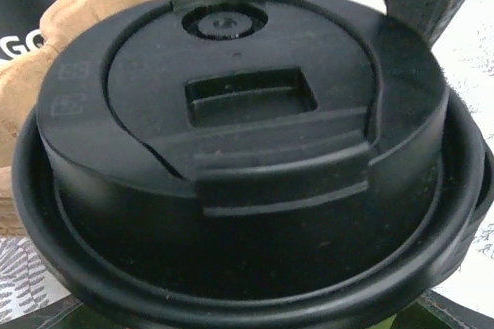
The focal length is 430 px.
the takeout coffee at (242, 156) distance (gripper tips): 92 mm
